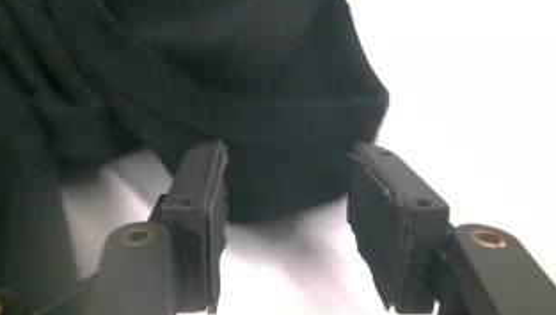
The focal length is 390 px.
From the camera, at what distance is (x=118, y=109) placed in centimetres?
14.0

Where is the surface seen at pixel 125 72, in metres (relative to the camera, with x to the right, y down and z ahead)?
(-0.055, -0.031, 0.135)

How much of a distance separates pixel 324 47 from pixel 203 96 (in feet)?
0.159

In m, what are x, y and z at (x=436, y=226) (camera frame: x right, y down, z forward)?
(0.029, 0.013, 0.074)

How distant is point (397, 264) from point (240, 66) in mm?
80

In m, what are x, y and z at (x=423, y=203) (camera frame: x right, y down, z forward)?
(0.028, 0.009, 0.076)

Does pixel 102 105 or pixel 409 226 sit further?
pixel 102 105

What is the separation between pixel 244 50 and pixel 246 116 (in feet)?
0.075

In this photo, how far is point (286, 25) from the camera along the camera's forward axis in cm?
12.8

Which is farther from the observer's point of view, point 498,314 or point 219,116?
point 219,116

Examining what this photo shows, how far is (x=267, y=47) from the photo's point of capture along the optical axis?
0.415 feet

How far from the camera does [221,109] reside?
135 mm

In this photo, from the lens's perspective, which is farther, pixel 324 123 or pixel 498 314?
pixel 324 123

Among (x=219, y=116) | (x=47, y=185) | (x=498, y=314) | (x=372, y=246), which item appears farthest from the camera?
(x=219, y=116)

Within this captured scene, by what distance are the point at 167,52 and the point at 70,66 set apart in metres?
0.046

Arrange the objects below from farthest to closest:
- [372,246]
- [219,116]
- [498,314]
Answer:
[219,116], [372,246], [498,314]

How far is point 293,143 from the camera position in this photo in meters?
0.137

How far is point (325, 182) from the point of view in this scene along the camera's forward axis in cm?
14.6

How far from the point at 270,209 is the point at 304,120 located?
3.6cm

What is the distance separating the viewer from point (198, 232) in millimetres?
72

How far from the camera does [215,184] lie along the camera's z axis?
0.084 metres

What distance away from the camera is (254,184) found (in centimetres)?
14.0
